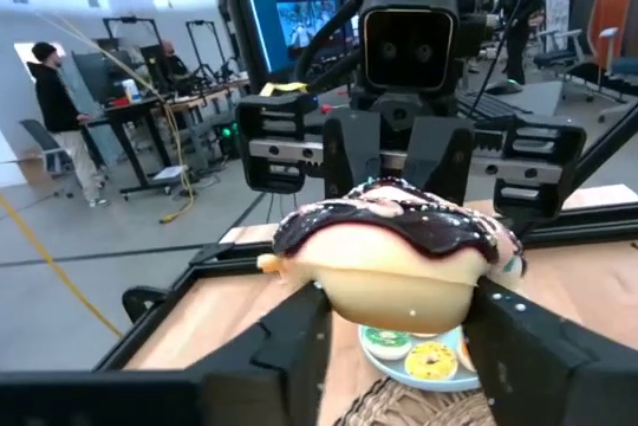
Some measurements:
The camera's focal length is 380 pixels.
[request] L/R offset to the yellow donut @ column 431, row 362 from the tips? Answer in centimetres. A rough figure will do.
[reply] right 6 cm
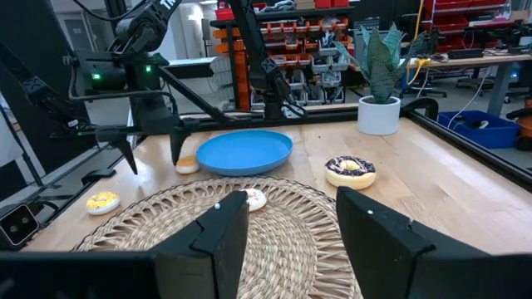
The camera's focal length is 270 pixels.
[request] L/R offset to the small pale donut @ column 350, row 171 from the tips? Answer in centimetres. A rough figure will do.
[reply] right 12 cm
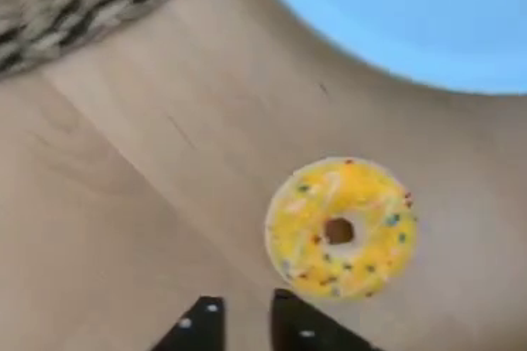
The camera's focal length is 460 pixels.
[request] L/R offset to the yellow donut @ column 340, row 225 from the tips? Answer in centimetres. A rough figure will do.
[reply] right 3 cm
